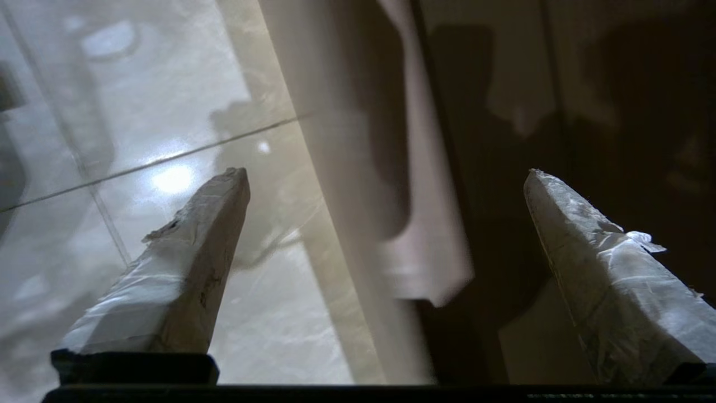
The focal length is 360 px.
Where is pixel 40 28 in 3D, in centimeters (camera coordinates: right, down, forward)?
(-37.3, -20.4, 42.4)

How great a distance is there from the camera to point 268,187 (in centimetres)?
50.3

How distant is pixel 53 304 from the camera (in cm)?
48.5

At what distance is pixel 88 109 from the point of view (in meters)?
0.448

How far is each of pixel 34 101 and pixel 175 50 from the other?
0.585 ft

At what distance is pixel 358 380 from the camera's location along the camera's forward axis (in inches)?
23.39

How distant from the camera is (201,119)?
18.56 inches

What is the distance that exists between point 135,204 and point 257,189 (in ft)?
0.522

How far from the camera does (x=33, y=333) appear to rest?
1.601 feet

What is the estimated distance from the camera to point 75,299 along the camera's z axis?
1.602 ft

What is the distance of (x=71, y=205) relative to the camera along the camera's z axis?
0.466 m

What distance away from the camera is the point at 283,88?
1.576 feet

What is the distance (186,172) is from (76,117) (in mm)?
142

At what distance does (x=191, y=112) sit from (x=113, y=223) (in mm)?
180

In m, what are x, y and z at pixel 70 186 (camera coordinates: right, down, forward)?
(-0.369, -0.020, 0.462)

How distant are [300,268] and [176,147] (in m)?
0.236

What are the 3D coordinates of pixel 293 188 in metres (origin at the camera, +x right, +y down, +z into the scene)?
(-0.090, -0.019, 0.508)

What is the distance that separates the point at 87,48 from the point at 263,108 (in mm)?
216

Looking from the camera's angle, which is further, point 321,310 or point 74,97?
point 321,310
